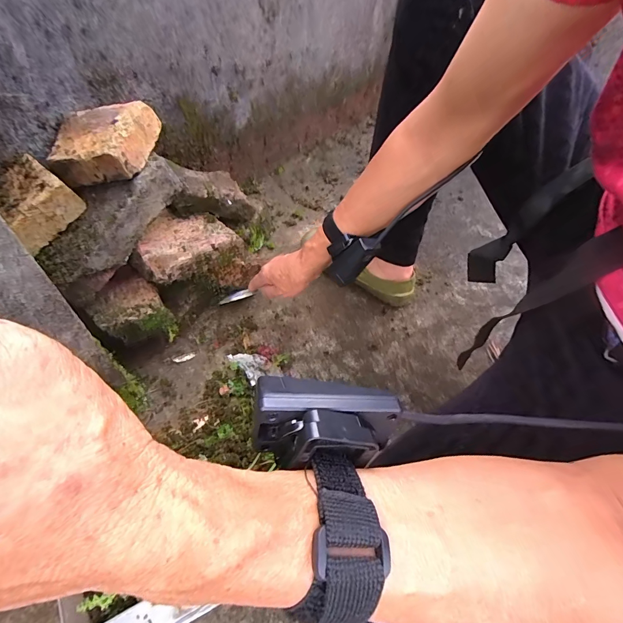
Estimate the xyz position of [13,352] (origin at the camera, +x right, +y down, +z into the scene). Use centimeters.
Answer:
(-8.2, 1.1, 9.6)

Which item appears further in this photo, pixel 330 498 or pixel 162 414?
pixel 162 414

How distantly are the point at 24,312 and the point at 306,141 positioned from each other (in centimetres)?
85.4

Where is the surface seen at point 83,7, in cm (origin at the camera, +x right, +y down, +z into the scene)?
(-28.5, -38.1, 44.0)

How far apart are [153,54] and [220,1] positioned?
0.521 feet

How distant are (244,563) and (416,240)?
1.864 feet

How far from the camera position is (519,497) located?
0.151m

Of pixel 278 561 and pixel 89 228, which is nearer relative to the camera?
pixel 278 561

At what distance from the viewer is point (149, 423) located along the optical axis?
0.496m

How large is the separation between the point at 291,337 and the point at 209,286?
6.56 inches

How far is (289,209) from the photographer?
82.2cm

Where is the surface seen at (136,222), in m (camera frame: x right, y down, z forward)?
(-0.230, -0.116, 0.461)

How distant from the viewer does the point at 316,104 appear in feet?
3.127

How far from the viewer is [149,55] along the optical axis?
0.536m

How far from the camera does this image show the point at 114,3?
46.6 cm

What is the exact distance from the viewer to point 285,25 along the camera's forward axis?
0.731 meters

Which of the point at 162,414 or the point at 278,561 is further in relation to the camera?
the point at 162,414

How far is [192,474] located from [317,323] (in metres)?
0.513

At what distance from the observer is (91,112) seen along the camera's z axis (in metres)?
0.464

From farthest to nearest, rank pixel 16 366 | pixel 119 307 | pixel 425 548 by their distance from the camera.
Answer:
pixel 119 307 > pixel 425 548 > pixel 16 366

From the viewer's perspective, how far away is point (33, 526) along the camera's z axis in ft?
0.296

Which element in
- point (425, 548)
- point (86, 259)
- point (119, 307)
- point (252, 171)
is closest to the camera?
point (425, 548)

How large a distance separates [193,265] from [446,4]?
43.2 cm
